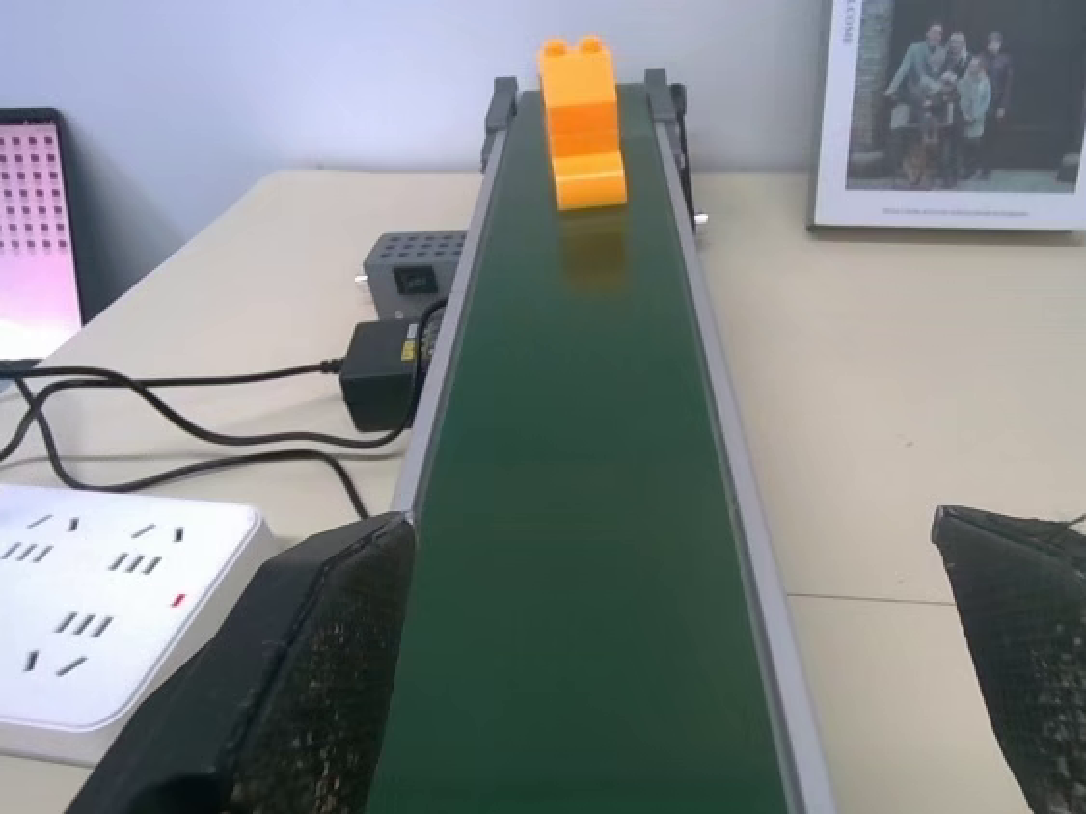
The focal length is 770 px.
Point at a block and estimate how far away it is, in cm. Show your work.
Location: (575, 76)
Edge pixels: (547, 126), (618, 119)
Span in pixels = √((618 - 547)² + (126 - 119)²) = 71 px
Real span ≈ 3.3 cm
Depth = focal length · real span / span in pixels = 770 · 3.3 / 71 = 35.8 cm
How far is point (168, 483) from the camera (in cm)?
33.7
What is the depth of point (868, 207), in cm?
47.6
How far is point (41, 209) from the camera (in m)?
0.677
